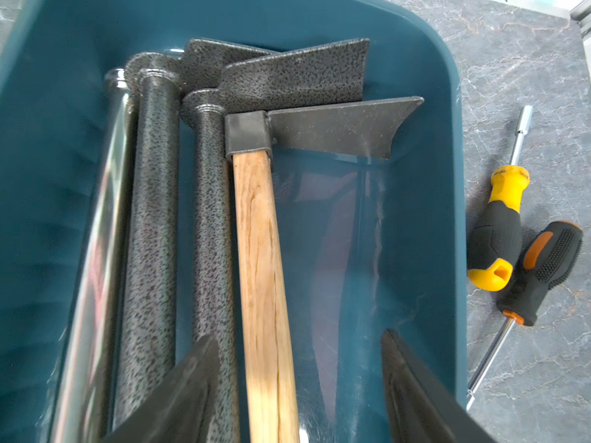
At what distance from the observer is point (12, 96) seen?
123mm

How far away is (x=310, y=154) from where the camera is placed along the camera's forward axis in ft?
0.69

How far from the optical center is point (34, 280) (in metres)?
0.15

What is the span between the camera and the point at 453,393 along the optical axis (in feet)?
0.41

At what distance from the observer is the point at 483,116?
0.25m

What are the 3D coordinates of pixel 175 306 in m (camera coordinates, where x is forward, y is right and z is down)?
(0.127, -0.061, 0.040)

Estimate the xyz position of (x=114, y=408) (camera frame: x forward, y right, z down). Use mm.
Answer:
(110, -79, 76)

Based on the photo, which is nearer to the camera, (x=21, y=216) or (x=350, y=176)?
(x=21, y=216)

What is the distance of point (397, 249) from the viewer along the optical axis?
183 millimetres

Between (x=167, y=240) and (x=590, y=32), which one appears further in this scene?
(x=590, y=32)

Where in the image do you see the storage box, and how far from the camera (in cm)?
(420, 77), 17.7 cm

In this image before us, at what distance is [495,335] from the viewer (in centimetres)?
21.6

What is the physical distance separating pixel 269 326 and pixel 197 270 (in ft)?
0.15

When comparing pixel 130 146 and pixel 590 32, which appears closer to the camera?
pixel 130 146

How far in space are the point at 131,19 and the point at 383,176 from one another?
21.6 centimetres

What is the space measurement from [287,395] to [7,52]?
208 millimetres

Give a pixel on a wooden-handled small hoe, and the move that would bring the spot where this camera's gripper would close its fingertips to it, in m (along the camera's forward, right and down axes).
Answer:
(259, 249), offset (0.047, -0.022, -0.034)

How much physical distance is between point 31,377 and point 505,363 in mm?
342

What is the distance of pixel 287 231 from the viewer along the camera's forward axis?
0.646 feet
